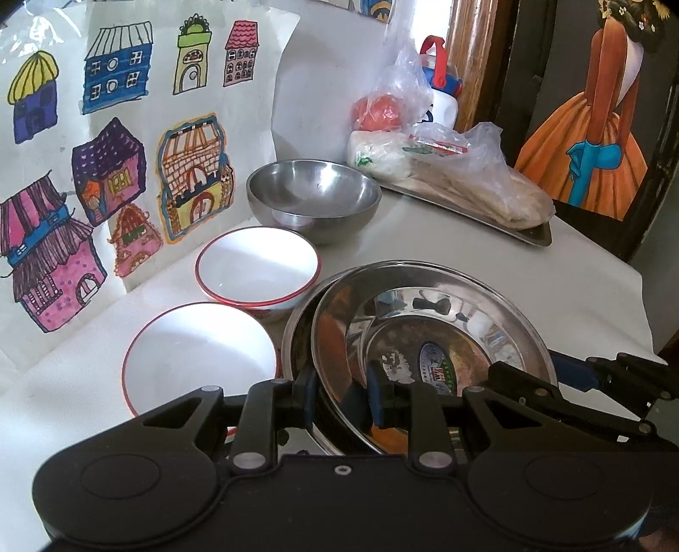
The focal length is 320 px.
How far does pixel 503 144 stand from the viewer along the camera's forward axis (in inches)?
27.17

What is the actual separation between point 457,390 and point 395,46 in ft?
1.630

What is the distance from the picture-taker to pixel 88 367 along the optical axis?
172mm

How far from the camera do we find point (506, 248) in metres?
0.348

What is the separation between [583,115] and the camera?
0.592m

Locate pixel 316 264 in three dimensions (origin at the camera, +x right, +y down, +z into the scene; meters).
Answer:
(-0.019, -0.021, 0.228)

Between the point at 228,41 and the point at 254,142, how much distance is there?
0.113 meters

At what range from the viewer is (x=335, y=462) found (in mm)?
60

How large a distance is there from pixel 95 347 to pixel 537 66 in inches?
38.01

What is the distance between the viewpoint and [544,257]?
34.7 cm

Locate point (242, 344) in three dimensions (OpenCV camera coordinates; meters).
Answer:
(-0.061, 0.031, 0.184)

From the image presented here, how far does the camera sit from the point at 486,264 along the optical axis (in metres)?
0.318

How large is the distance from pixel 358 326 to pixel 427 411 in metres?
0.110

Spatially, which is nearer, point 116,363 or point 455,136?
point 116,363

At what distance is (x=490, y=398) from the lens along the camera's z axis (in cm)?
8.4

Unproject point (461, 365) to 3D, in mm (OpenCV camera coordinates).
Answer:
(78, 48, 194)

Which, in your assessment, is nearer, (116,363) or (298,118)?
(116,363)

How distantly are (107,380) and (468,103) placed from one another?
2.075ft

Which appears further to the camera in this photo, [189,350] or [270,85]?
[270,85]

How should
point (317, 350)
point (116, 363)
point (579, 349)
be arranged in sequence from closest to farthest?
1. point (317, 350)
2. point (116, 363)
3. point (579, 349)

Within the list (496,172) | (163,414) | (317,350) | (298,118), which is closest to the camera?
(163,414)

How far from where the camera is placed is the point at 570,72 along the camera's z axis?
0.511 metres

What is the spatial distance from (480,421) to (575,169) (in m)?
1.017
